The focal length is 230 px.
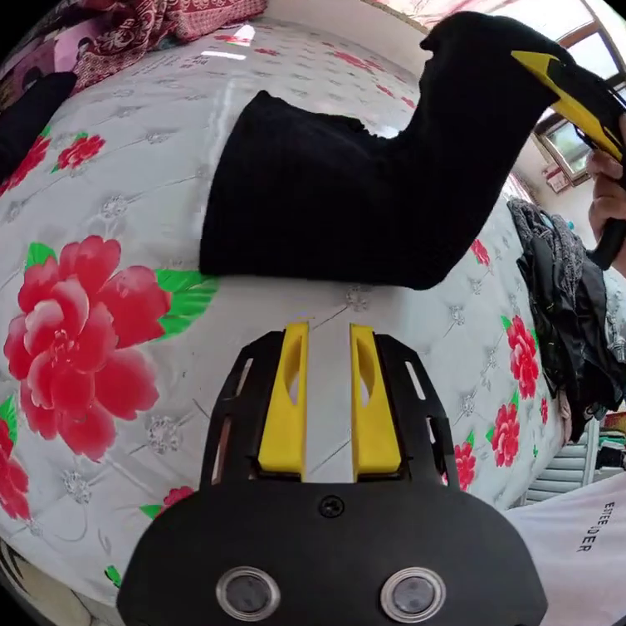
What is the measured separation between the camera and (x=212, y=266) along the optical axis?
0.209 meters

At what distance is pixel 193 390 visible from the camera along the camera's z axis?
0.580 feet

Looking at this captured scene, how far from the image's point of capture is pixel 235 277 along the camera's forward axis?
221 mm

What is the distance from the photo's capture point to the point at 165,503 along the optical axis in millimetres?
133

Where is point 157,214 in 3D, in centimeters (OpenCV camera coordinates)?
(-16.7, -10.5, 20.7)

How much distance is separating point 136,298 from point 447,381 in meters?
0.383

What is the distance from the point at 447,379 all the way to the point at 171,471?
1.130 ft

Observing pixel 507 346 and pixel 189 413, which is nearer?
pixel 189 413

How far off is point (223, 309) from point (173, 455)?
0.136m

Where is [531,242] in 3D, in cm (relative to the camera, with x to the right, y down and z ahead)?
(73.9, -25.9, 55.2)

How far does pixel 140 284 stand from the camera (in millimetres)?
183

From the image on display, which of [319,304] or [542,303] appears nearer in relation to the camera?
[319,304]

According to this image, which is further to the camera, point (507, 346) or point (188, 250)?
point (507, 346)

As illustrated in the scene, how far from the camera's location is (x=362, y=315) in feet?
0.863

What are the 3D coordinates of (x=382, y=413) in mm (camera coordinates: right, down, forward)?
(23, 35, 73)

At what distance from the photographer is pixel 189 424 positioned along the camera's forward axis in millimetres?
167

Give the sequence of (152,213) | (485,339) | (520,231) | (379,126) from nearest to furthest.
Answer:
(152,213)
(485,339)
(379,126)
(520,231)

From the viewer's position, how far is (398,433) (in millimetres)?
66

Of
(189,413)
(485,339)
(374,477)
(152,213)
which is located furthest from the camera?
(485,339)

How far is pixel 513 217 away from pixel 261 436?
3.749 ft

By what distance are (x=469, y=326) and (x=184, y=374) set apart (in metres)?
0.410

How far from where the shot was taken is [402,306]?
11.49 inches

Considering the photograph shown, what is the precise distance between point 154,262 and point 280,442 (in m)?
0.211
